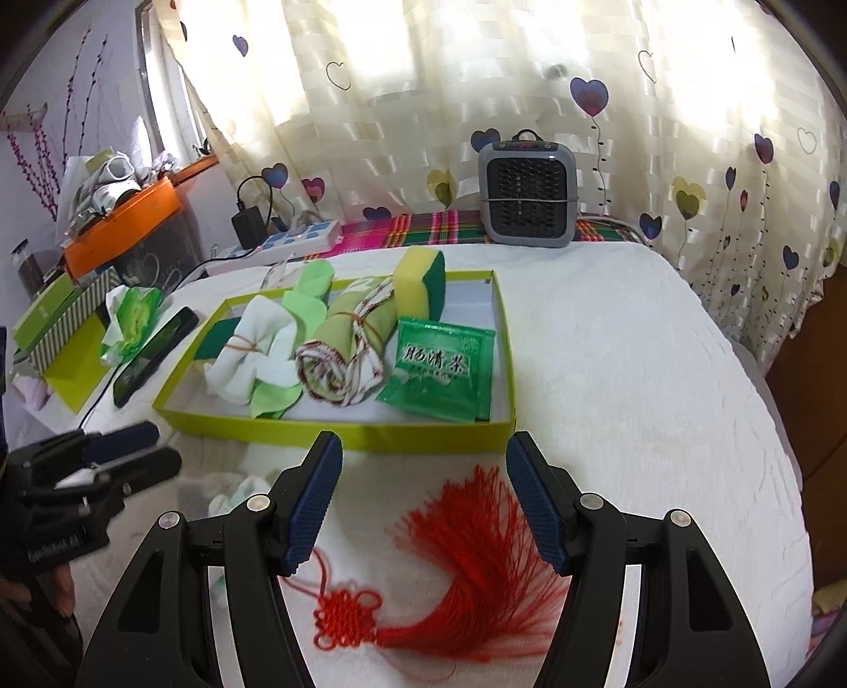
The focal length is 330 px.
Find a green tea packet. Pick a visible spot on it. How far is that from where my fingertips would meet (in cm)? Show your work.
Where the fingertips would meet: at (423, 444), depth ≈ 12.9 cm
Green tea packet: at (439, 368), depth ≈ 21.3 cm
Forward = object depth - fingertip depth = 21.3 - 12.9 = 8.4 cm
Right of the fingertips ≈ 1.1 cm
Down from the fingertips ≈ -2.8 cm
Total distance = √(forward² + right² + down²) = √(8.4² + 1.1² + (-2.8)²) = 8.9 cm
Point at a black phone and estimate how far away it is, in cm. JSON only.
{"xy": [153, 355], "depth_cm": 29.6}
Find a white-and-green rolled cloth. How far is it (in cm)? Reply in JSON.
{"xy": [254, 352], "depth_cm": 23.0}
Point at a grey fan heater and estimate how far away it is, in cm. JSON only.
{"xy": [524, 193], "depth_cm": 33.0}
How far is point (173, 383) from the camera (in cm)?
22.7
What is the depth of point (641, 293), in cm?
26.6
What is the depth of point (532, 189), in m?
0.322
